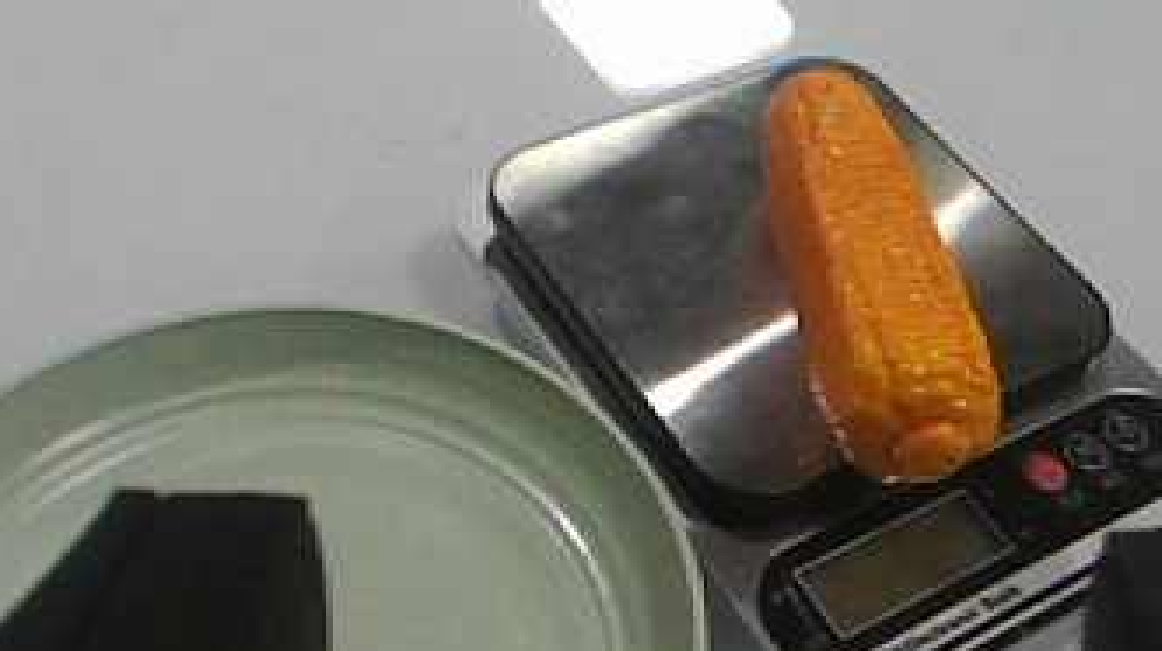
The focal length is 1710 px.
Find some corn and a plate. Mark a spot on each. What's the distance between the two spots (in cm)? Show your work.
Corn: pixel (890, 323), depth ≈ 40.3 cm
Plate: pixel (509, 554), depth ≈ 42.7 cm
Difference in the image plane ≈ 11.0 cm
Depth difference = 42.7 - 40.3 = 2.4 cm
Distance = √(difference in the image plane² + depth difference²) = √(11.0² + 2.4²) = 11.3 cm
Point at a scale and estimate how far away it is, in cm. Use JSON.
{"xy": [624, 246], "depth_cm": 46.6}
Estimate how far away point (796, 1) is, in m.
0.627
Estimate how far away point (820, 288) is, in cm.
42.0
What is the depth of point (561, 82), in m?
0.579
